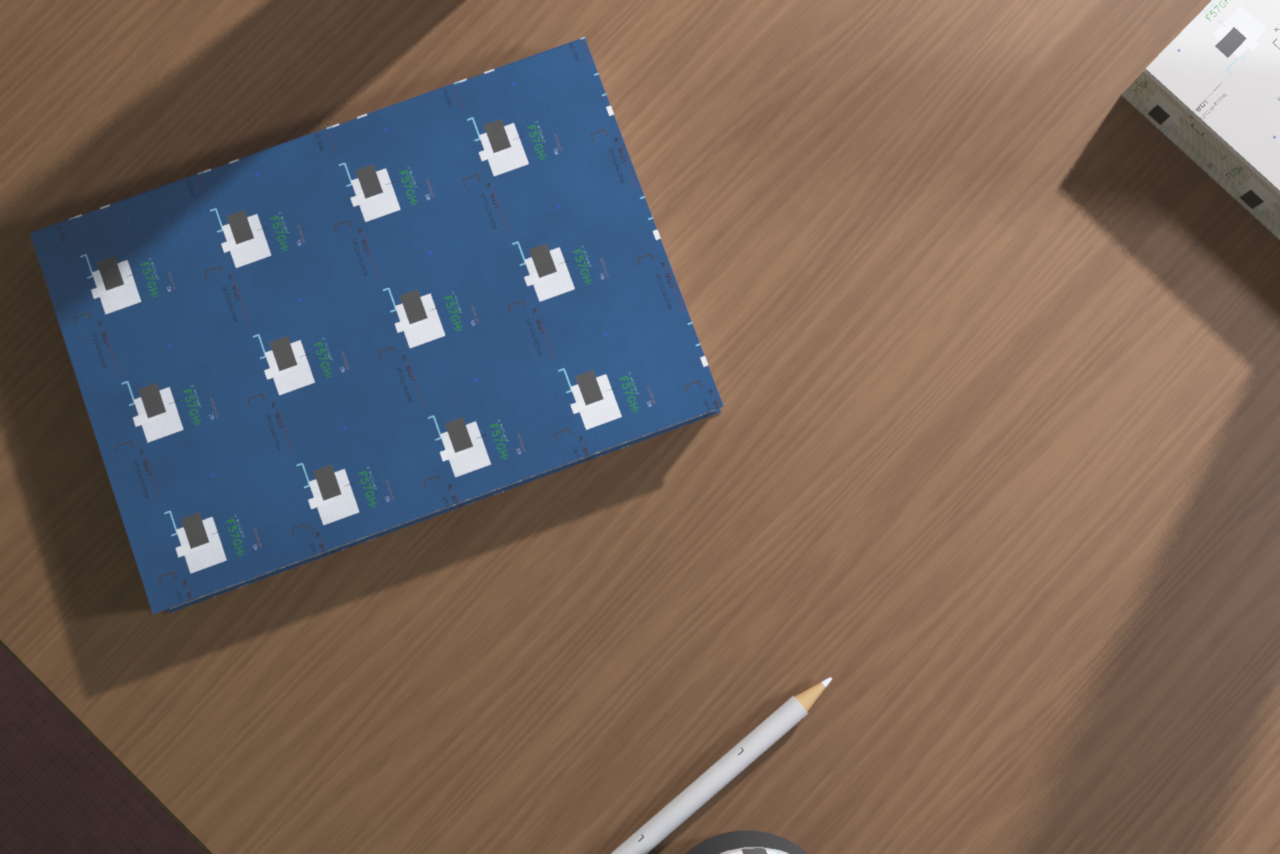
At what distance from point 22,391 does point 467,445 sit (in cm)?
19.1

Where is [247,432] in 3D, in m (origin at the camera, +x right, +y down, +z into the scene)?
(-0.158, 0.002, 0.577)

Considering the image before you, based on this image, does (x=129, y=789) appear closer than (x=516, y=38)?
No

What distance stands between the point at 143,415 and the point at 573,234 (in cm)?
18.8

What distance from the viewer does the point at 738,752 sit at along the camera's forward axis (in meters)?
0.571

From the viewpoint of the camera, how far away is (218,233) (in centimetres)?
58.6

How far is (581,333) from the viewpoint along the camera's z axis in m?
0.581

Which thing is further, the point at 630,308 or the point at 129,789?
the point at 129,789

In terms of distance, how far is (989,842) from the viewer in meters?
0.576

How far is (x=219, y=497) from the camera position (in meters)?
0.574

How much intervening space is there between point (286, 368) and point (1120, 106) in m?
0.367

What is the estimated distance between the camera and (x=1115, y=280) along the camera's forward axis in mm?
602

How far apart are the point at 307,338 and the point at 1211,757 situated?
0.403 meters

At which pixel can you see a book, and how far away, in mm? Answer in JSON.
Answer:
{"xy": [373, 325], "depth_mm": 582}

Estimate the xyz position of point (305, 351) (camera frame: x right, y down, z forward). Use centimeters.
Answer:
(-13.5, -3.1, 58.0)

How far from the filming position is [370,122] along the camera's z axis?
1.941 ft

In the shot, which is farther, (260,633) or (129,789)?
(129,789)

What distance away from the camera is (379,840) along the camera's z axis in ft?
1.891
